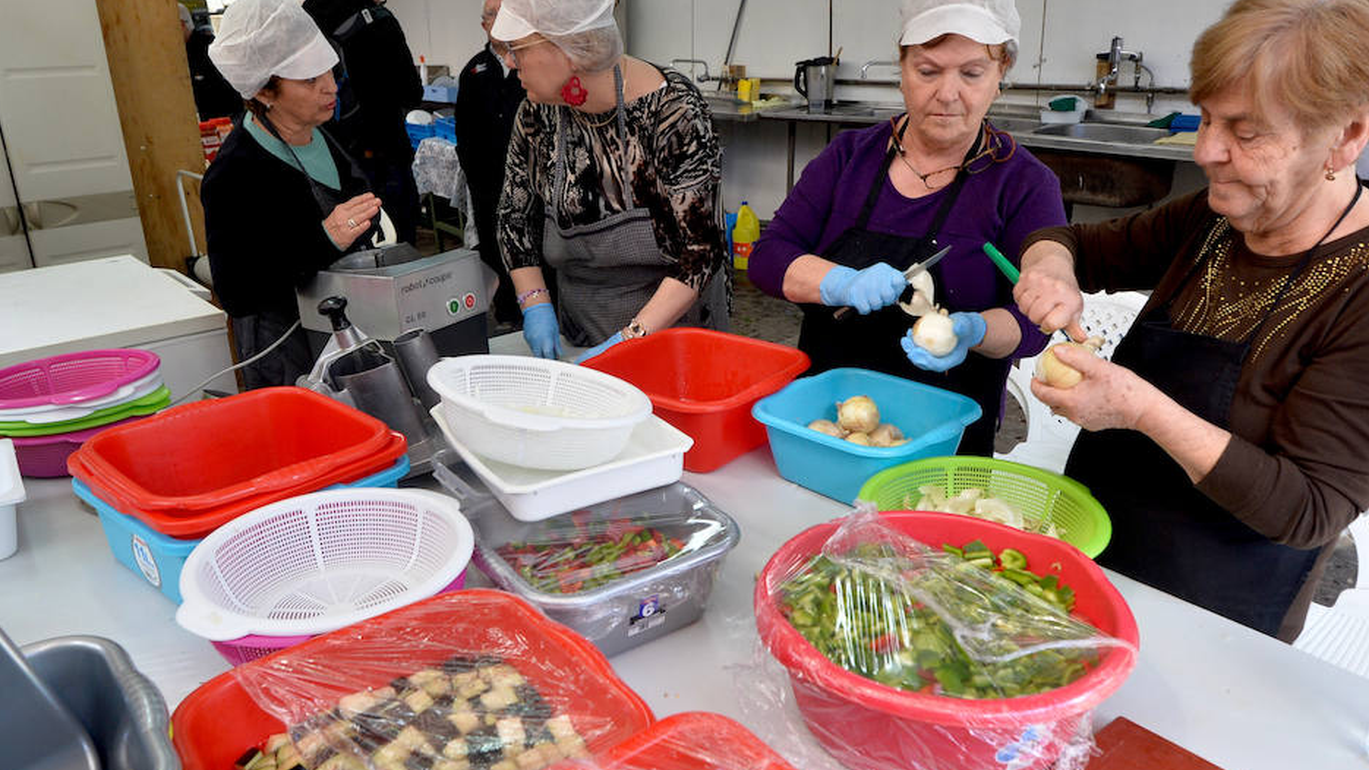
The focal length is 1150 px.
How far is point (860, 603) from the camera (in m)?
1.00
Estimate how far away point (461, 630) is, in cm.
102.0
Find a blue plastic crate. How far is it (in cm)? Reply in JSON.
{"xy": [172, 549], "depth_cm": 116.5}
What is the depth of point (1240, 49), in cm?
112.2
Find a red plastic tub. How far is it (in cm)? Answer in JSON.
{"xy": [365, 668], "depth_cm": 97.5}
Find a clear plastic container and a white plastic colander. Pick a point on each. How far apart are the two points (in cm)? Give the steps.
Clear plastic container: at (611, 561), depth ≈ 112.9 cm
White plastic colander: at (322, 561), depth ≈ 119.0 cm
Difference in the image plane ≈ 30.0 cm
Depth difference = 119.0 - 112.9 = 6.1 cm
Straight-line distance = √(difference in the image plane² + depth difference²) = √(30.0² + 6.1²) = 30.6 cm
